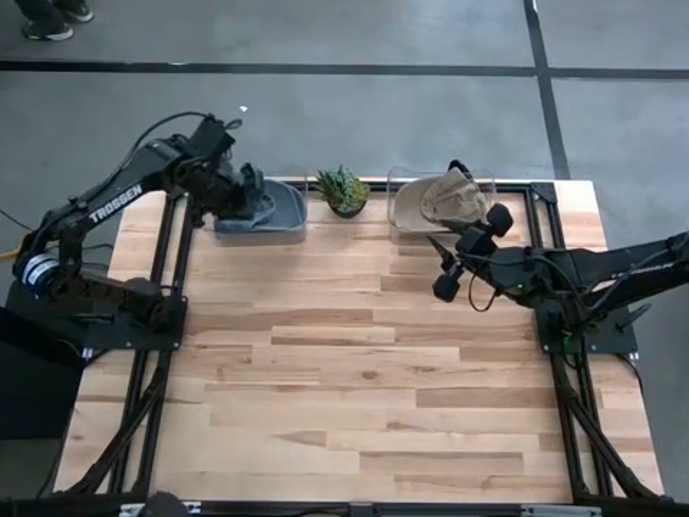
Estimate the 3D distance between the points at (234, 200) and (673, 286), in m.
0.810
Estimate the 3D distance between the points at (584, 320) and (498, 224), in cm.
29.2
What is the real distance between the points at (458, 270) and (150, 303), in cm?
60.2
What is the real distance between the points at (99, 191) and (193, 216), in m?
0.237
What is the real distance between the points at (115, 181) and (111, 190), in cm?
1.8
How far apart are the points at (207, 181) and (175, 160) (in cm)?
10.0
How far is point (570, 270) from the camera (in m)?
0.697
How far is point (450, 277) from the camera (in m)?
0.765
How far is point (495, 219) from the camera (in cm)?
77.1
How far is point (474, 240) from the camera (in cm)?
71.4
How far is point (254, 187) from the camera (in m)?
0.865
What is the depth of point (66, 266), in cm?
66.4
